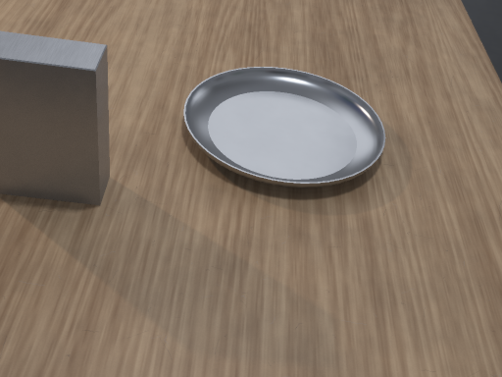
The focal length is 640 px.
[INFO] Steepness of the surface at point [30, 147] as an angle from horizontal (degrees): 90
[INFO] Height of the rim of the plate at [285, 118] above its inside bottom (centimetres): 1.6
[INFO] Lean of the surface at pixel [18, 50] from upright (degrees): 90
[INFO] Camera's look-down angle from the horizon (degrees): 40
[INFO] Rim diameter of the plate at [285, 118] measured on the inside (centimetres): 19.9
